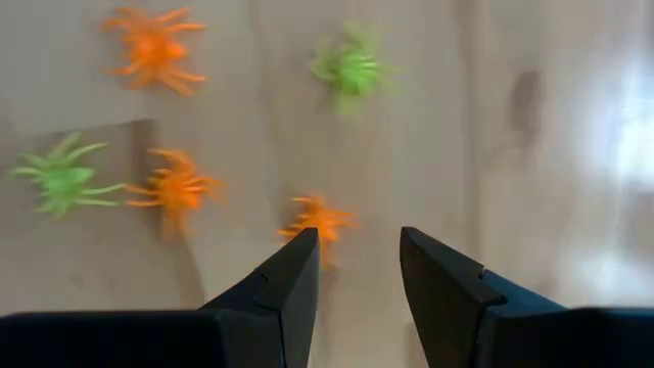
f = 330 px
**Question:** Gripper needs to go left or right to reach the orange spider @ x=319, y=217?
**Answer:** Left, judging by the image.

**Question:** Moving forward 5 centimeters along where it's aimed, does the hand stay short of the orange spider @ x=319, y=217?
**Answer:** no

